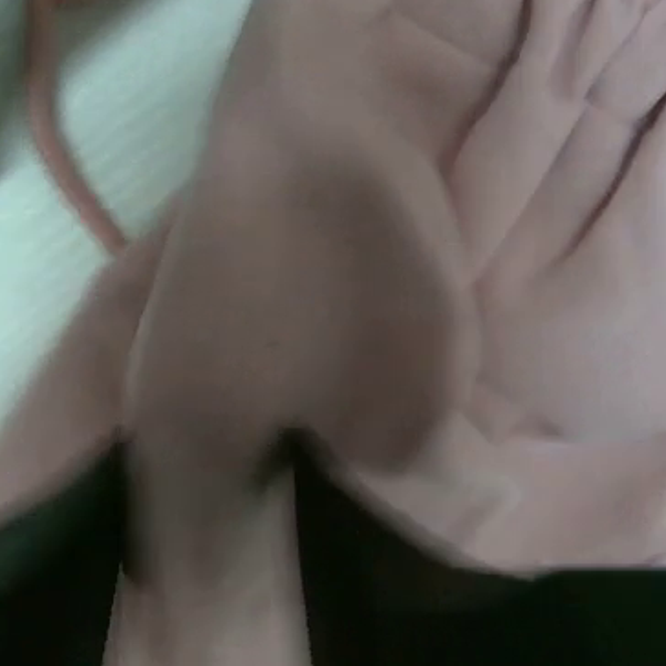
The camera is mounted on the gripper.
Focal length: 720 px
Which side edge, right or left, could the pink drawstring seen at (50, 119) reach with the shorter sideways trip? left
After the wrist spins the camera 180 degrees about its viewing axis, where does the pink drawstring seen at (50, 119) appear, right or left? right
